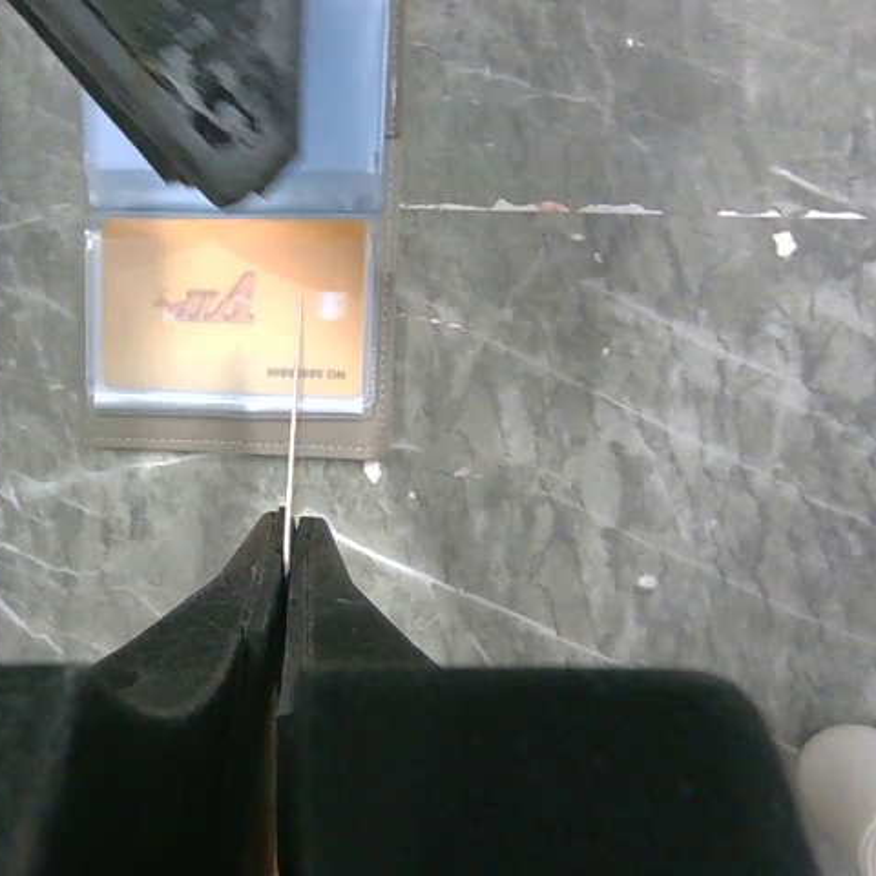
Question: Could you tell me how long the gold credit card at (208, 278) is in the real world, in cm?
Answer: ~8.6 cm

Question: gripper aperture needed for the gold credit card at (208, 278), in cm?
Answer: ~5.4 cm

